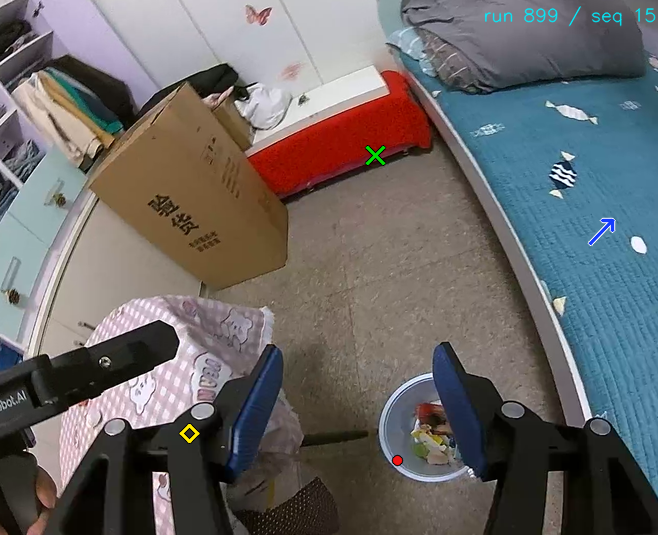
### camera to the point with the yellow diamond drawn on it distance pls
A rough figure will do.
around 7 centimeters

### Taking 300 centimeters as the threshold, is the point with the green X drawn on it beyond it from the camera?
no

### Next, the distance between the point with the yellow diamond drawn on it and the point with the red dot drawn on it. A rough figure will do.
around 67 centimeters

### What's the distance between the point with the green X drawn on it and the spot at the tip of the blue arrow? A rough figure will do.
around 109 centimeters

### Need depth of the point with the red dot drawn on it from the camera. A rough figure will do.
around 59 centimeters

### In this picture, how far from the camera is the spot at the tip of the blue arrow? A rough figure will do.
around 45 centimeters

